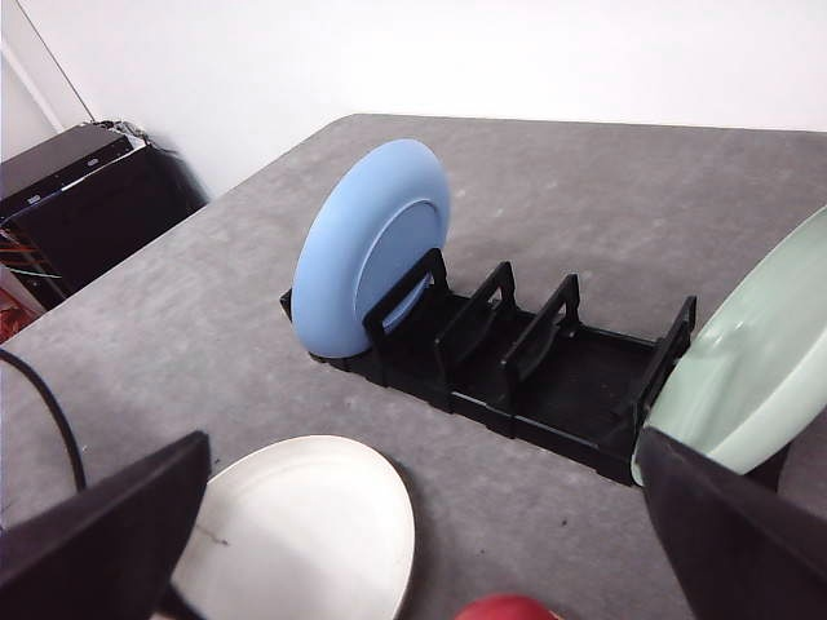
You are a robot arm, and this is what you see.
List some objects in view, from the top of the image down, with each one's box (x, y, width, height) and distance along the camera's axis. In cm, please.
1. black computer case: [0, 124, 203, 185], 165.6 cm
2. blue plate: [291, 140, 159, 218], 43.2 cm
3. light green plate: [646, 207, 181, 267], 34.4 cm
4. black dish rack: [314, 248, 382, 236], 46.1 cm
5. white plate: [173, 435, 242, 185], 42.4 cm

